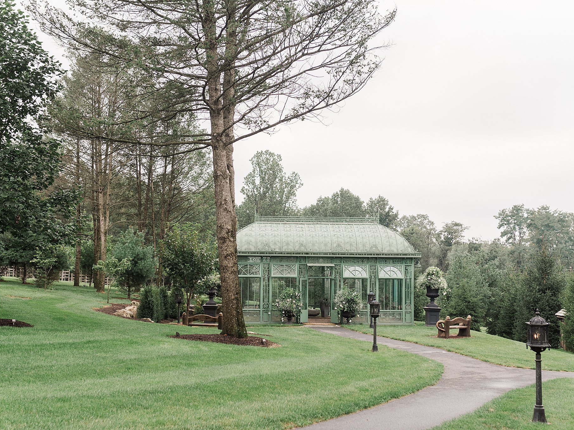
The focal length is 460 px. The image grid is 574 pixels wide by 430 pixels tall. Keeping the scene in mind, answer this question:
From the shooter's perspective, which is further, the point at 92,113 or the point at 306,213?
the point at 306,213

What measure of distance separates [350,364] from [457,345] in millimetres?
5888

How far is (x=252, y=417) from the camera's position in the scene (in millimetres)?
5756

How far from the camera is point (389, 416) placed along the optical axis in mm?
6404

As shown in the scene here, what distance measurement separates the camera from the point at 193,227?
19330mm

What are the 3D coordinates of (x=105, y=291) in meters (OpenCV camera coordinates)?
(-11.23, 4.75, 28.57)

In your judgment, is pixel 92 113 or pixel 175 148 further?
pixel 175 148

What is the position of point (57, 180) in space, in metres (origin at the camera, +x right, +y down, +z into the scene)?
(-13.30, -2.02, 26.76)

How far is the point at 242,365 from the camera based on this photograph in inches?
356

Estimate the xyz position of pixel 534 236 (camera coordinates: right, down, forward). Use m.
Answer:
(31.34, 2.67, 58.17)

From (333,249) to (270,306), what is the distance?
13.2ft

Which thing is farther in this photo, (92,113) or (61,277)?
(61,277)

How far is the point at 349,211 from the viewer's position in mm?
52937

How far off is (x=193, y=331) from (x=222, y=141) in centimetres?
588

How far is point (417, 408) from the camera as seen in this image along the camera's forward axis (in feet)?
22.5

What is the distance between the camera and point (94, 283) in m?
29.1

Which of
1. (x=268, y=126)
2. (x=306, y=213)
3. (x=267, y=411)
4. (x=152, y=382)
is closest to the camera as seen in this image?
(x=267, y=411)

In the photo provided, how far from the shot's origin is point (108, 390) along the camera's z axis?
6.53 m

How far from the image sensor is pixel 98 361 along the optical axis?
8.29 m

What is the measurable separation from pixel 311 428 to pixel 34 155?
964cm

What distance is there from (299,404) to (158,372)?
2.84 m

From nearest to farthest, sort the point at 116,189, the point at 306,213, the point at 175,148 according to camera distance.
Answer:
the point at 175,148, the point at 116,189, the point at 306,213

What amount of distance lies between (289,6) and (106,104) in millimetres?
18145
